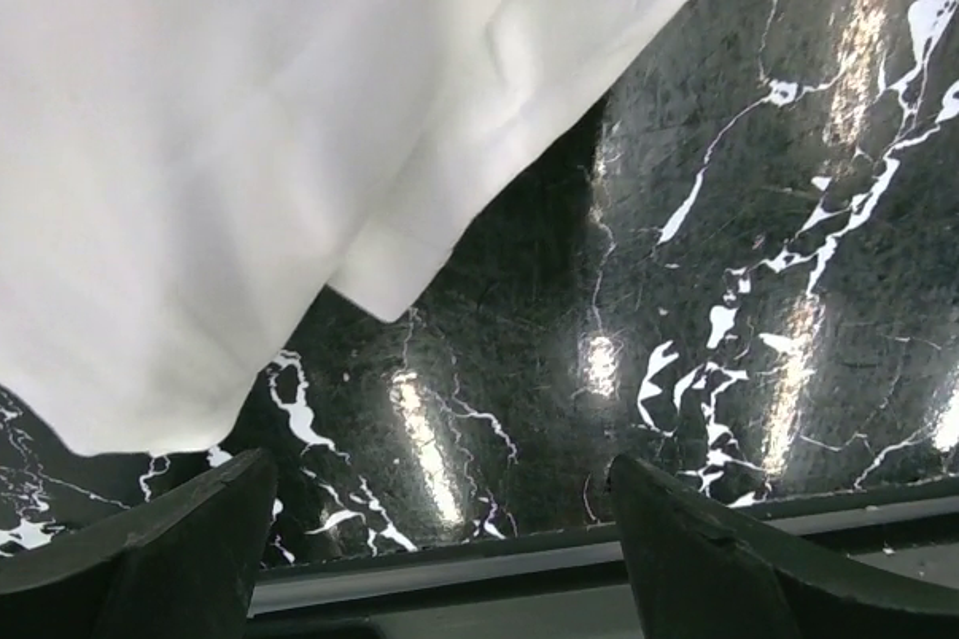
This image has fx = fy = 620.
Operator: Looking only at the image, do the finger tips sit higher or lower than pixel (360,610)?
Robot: higher
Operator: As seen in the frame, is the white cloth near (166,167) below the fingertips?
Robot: no
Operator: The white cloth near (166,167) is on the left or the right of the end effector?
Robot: left
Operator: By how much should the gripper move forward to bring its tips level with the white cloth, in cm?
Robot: 2.8
